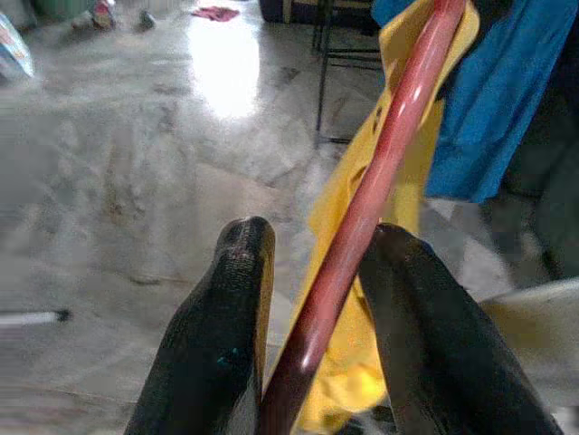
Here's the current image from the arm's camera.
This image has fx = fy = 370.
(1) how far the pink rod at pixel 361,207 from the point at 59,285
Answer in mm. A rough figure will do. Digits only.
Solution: 1046
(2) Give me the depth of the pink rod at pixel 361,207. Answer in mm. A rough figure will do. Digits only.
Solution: 84
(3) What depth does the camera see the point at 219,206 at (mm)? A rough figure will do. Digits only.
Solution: 1122
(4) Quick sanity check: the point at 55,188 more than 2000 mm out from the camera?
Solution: No.
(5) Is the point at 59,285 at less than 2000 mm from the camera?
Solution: Yes.
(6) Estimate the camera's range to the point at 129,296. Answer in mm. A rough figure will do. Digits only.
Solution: 911
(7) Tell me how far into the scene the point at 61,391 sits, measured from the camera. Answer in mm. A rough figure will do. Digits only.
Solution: 785
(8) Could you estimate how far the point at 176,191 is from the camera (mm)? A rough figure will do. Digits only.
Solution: 1157
